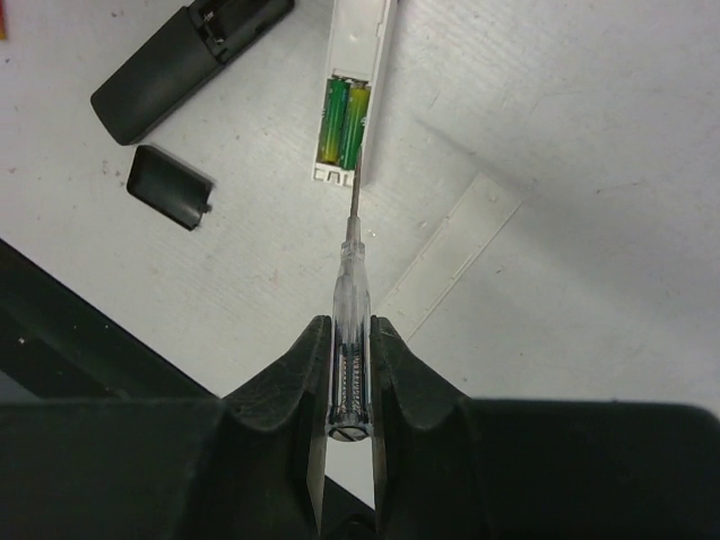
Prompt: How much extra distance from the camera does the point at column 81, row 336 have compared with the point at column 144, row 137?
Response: 79 mm.

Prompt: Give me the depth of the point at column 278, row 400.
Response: 77 mm.

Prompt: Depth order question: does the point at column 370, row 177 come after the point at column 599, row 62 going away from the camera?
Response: Yes.

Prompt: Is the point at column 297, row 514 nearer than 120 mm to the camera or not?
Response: Yes.

